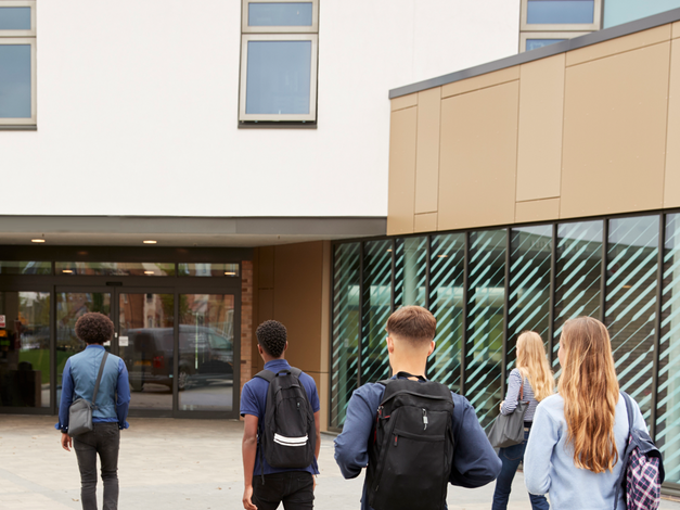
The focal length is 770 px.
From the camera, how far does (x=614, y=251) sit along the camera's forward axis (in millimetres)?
7530

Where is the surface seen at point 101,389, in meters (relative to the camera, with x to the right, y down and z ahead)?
(-1.77, 0.99, 5.60)

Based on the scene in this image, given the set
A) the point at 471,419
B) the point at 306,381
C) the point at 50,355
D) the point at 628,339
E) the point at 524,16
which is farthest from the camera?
the point at 50,355

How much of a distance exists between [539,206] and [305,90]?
3469 millimetres

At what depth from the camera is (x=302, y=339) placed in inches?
456

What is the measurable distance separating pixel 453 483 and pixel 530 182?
17.3ft

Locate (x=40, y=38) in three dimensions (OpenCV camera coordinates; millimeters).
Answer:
(-3808, -2750, 9577)

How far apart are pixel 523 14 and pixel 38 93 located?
20.3 ft

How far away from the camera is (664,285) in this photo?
23.6 feet

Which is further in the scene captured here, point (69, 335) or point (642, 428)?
point (69, 335)

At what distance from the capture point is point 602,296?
7648 mm

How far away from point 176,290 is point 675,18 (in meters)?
8.56

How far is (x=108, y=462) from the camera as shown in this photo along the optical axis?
5596mm

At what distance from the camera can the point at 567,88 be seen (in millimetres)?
7690

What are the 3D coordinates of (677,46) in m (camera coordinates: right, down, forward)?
(2.91, -1.81, 6.80)

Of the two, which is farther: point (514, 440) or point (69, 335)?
point (69, 335)

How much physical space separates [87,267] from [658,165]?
903 cm

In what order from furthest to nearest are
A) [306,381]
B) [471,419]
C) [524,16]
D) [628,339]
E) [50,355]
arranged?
[50,355], [524,16], [628,339], [306,381], [471,419]

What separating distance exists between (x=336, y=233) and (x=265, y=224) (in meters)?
0.92

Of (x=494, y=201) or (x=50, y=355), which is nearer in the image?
(x=494, y=201)

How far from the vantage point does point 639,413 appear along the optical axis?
11.7 feet

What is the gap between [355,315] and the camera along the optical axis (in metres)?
10.7

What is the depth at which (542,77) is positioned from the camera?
796 centimetres
